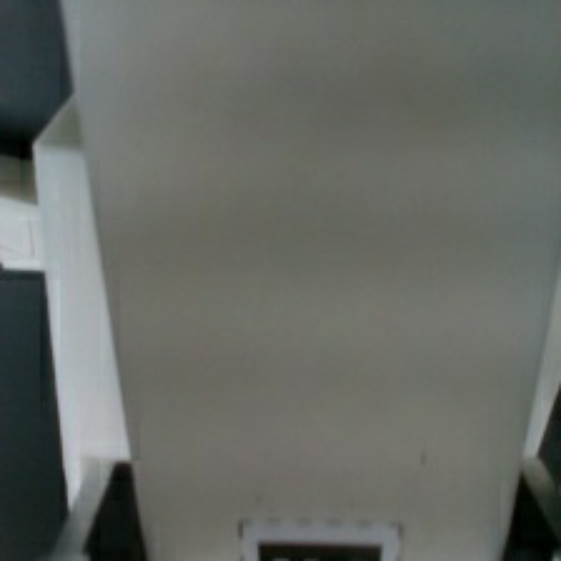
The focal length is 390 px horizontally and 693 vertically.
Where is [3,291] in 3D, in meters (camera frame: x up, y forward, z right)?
(-0.005, 0.227, -0.161)

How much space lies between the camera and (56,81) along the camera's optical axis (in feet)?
0.66

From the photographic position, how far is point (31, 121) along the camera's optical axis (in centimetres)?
20.6

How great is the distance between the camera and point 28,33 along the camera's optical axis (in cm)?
19.5

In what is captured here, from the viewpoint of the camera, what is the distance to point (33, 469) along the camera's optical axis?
0.27 m

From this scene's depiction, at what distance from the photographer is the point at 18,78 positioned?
7.90 inches

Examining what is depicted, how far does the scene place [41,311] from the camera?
233mm

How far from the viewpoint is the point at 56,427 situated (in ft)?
0.84

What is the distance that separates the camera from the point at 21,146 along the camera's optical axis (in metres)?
0.21

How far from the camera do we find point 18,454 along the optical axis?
260 millimetres
